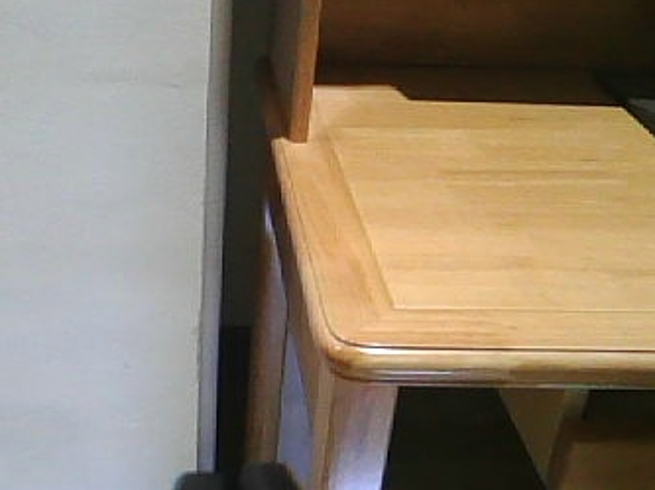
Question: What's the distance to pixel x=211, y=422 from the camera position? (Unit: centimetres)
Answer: About 91.0 centimetres

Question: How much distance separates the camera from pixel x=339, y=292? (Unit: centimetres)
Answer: About 57.1 centimetres

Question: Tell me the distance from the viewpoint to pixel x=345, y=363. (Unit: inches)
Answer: About 20.6 inches

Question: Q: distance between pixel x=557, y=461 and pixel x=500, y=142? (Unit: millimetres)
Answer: About 303 millimetres

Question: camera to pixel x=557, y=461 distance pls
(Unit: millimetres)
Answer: About 593 millimetres

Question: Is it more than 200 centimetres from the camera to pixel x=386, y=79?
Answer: No

